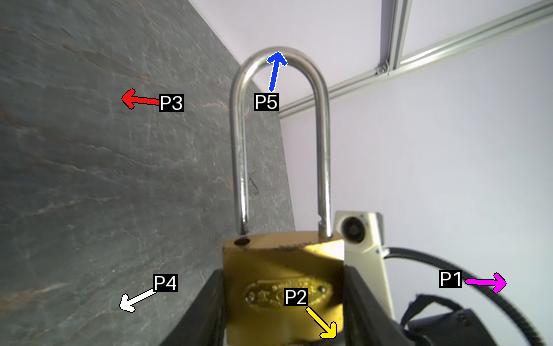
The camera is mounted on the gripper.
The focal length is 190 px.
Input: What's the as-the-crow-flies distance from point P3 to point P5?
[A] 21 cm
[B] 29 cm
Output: A
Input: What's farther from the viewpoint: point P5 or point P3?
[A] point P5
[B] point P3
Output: B
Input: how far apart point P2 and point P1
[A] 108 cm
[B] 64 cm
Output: B
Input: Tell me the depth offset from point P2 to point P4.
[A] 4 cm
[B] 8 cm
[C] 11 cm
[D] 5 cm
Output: B
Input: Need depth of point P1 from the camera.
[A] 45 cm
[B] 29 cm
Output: A
